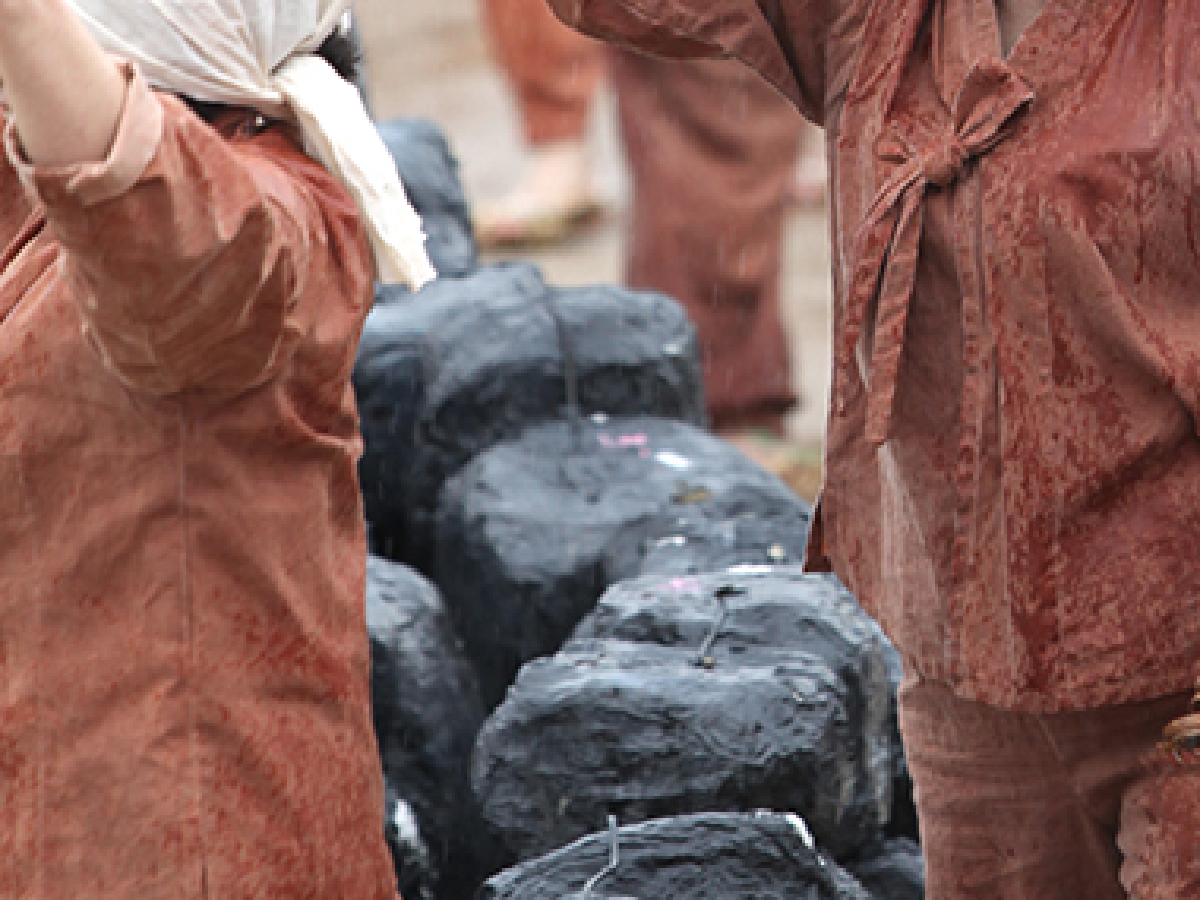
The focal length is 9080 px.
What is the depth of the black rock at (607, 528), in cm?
918.7
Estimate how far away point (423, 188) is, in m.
10.45
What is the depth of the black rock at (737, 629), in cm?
829.7
